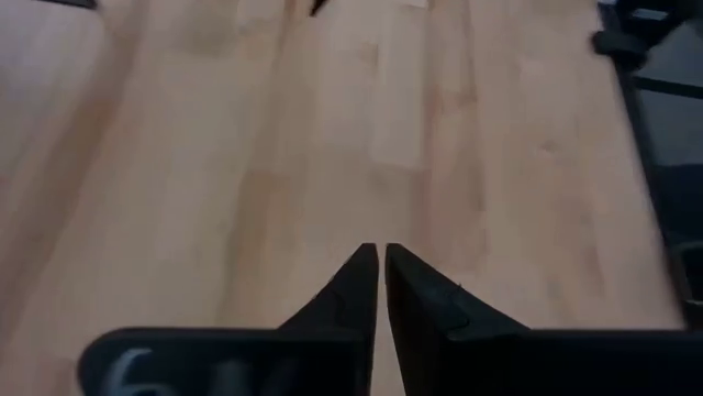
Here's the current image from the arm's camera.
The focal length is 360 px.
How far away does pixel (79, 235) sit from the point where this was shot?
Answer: 234 millimeters
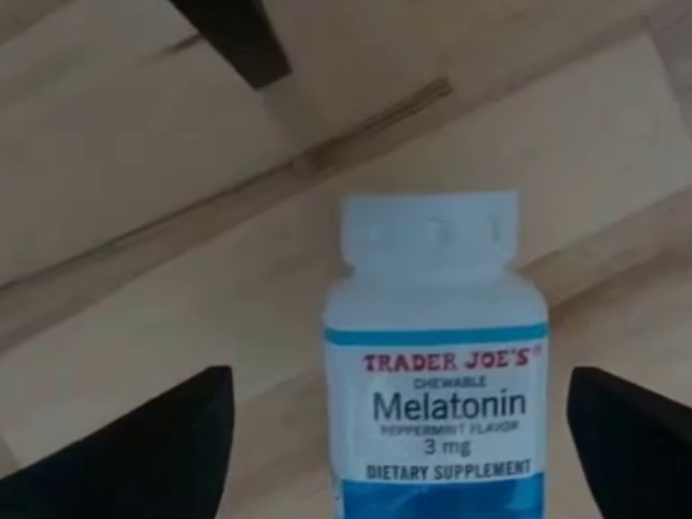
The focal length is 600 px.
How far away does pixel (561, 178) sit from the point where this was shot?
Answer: 155 millimeters
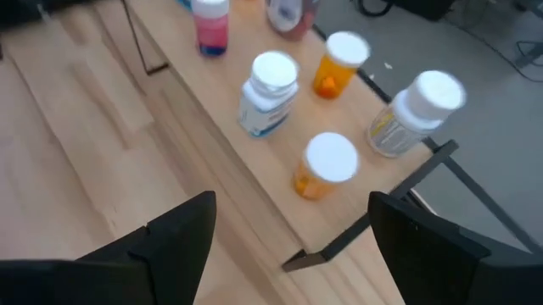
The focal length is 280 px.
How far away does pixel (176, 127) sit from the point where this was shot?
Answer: 451 millimeters
